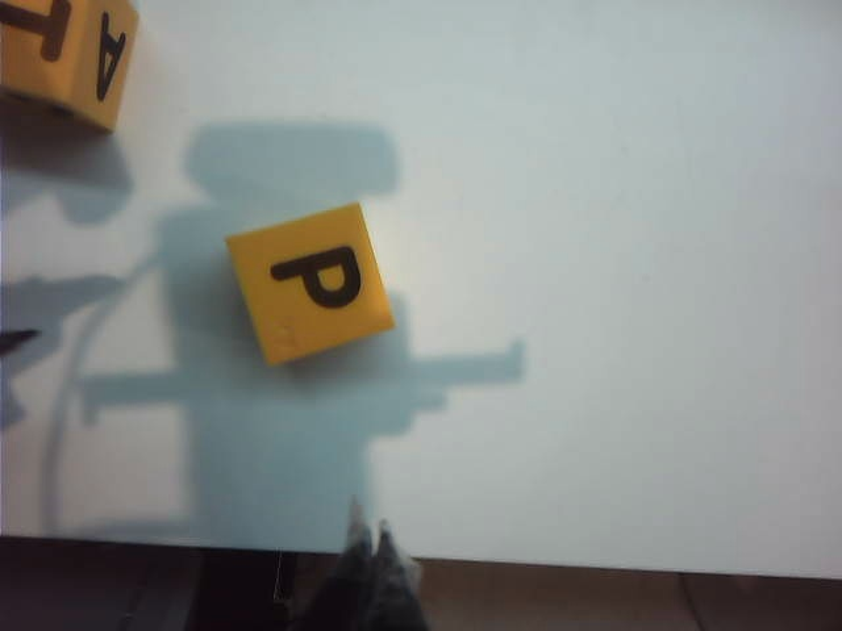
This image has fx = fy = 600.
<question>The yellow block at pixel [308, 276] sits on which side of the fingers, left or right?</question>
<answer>Left.</answer>
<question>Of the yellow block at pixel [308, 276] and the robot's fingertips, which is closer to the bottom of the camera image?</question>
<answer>The robot's fingertips.</answer>
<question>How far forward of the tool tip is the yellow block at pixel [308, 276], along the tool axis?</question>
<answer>13.3cm.</answer>
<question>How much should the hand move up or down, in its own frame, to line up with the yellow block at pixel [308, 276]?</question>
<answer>2.3cm down.</answer>
